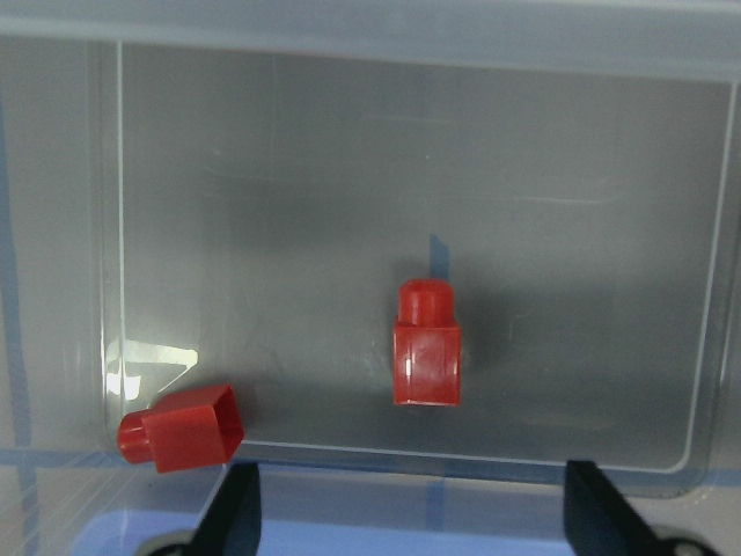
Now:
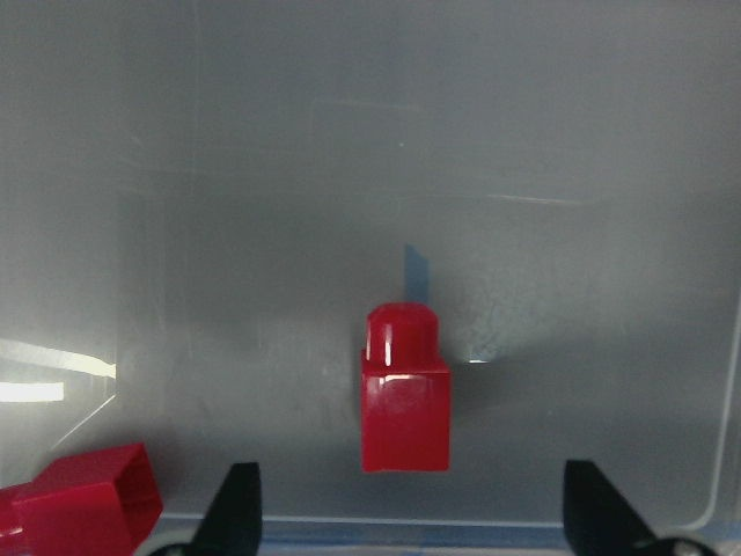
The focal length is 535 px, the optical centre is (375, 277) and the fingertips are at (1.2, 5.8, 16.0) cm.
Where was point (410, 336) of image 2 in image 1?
[431, 303]
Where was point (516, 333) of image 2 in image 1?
[518, 304]
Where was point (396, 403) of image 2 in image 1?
[420, 353]
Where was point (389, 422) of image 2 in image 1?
[414, 367]
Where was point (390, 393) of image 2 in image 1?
[415, 346]
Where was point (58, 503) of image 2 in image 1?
[174, 420]
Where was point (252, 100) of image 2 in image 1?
[314, 120]
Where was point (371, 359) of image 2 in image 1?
[401, 321]
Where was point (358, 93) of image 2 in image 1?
[395, 114]
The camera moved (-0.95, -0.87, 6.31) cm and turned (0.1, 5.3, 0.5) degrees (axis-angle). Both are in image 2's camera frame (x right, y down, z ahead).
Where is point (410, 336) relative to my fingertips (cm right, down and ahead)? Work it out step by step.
In image 1: (431, 303)
Lens distortion: small
Corrected for the turn = (431, 303) rotated by (-0.1, -5.3, -0.5) degrees = (382, 304)
Disparity in y = 304 - 336 = -32 px
Pixels from centre = 304 - 277 = 27 px
Depth = (focal length * move down - pixels from centre * move ahead) / disparity = (535 * (-0.87) - 27 * 6.31) / (-32) = (-465.45 - 170.37) / (-32) = -635.82 / (-32) = 19.9 cm
Right of the camera = (x - centre x) * depth / focal length = (410 - 375) * 19.9 / 535 = 1.3 cm
Down from the camera = (y - centre y) * depth / focal length = (336 - 277) * 19.9 / 535 = 2.2 cm
Offset = (right, down, depth) - fingertips = (1.3, 2.2, 19.9) - (1.2, 5.8, 16.0) = (0.1, -3.6, 3.9) cm
Between the fingers? no
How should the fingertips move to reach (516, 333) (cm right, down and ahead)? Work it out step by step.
In image 1: (518, 304)
Lens distortion: small
Corrected for the turn = (518, 304) rotated by (-0.1, -5.3, -0.5) degrees = (466, 303)
Disparity in x = 466 - 516 = -50 px
Pixels from centre = 466 - 375 = 91 px
Depth = (focal length * move right - pixels from centre * move ahead) / disparity = (535 * (-0.95) - 91 * 6.31) / (-50) = (-508.25 - 574.21) / (-50) = -1082.46 / (-50) = 21.6 cm
Right of the camera = (x - centre x) * depth / focal length = (516 - 375) * 21.6 / 535 = 5.7 cm
Down from the camera = (y - centre y) * depth / focal length = (333 - 277) * 21.6 / 535 = 2.3 cm
Offset = (right, down, depth) - fingertips = (5.7, 2.3, 21.6) - (1.2, 5.8, 16.0) = (4.5, -3.5, 5.6) cm
Between the fingers? no
